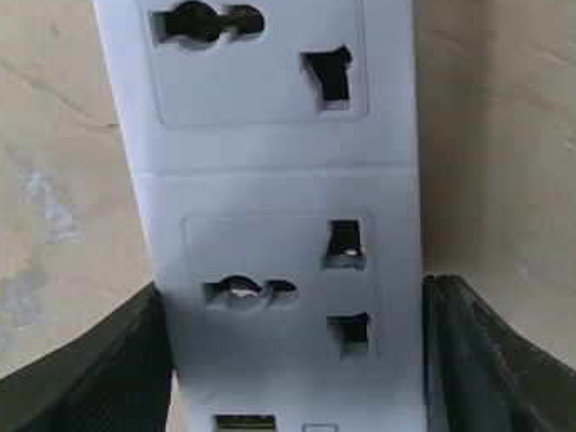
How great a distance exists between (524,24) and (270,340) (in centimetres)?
7.4

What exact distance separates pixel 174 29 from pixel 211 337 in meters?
0.057

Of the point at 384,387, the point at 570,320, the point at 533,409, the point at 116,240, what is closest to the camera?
the point at 533,409

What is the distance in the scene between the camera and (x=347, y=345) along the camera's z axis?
0.443ft

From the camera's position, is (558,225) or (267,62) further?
(558,225)

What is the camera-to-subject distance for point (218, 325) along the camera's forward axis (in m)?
0.134

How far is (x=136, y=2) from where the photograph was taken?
0.353 feet

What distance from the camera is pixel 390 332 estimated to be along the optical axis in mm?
129

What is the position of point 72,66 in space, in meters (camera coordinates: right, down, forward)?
(-0.047, -0.034, 0.163)

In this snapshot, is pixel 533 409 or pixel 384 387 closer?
pixel 533 409

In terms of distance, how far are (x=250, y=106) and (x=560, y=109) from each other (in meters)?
0.062

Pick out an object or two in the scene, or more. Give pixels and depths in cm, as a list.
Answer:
- white power strip (275,148): 11.5 cm

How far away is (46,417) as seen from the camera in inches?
3.25

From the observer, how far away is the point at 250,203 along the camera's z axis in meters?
0.121

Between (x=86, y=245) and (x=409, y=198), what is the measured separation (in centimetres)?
10.2

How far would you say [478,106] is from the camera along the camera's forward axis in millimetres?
138

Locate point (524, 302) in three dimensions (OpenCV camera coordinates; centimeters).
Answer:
(5.3, 1.9, 15.7)

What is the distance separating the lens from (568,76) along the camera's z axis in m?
0.129
